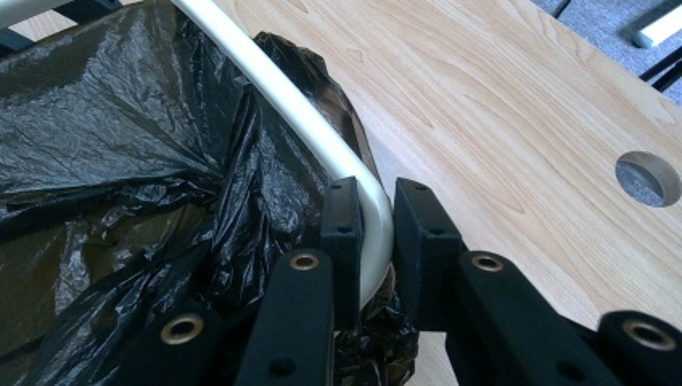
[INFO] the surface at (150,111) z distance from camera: 6.2in
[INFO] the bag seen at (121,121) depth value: 6.0in
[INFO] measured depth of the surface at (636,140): 11.5in
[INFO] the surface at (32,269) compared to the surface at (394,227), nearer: the surface at (394,227)
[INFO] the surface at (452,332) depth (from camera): 3.0in
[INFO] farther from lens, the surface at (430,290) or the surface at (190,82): the surface at (190,82)
